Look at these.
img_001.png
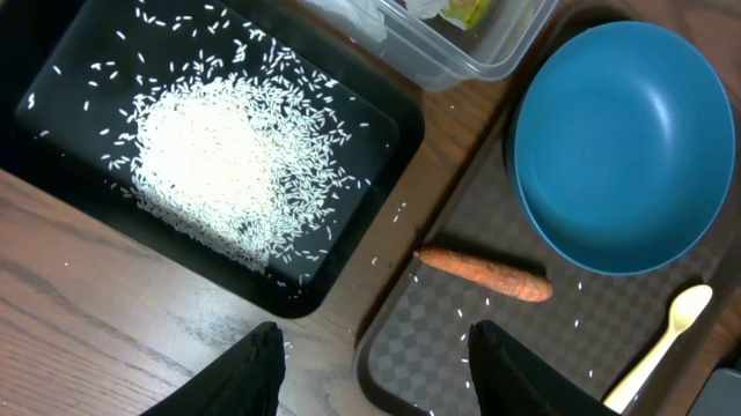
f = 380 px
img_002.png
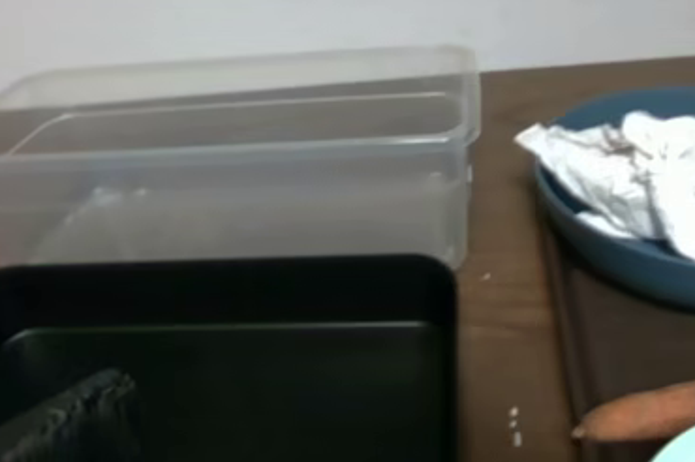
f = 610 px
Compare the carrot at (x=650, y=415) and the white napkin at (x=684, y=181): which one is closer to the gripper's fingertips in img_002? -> carrot
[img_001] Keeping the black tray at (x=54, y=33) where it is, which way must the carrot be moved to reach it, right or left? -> left
